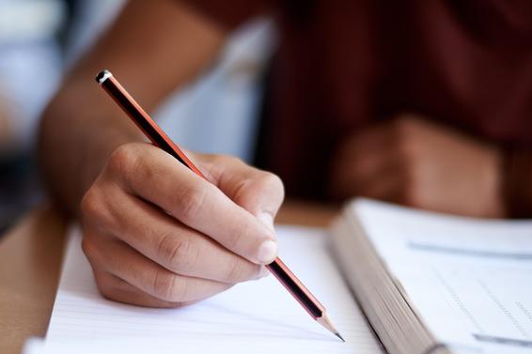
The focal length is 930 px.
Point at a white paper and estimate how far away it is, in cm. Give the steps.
Location: (233, 317)
Opposite edges: (55, 306), (371, 331)
Size in the image = √((371 − 55)² + (331 − 306)²) = 317 px
Physical size ≈ 14.8 cm
Distance from the camera = focal length × physical size ÷ size in the image = 930 × 14.8 ÷ 317 = 43.4 cm
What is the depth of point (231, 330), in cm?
42.9
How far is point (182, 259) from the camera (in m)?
0.421
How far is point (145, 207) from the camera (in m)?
0.431
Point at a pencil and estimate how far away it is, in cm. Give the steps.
Location: (186, 161)
Opposite edges: (100, 73), (342, 340)
Size in the image = √((342 − 100)² + (340 − 73)²) = 360 px
Physical size ≈ 16.6 cm
Distance from the camera = focal length × physical size ÷ size in the image = 930 × 16.6 ÷ 360 = 42.9 cm
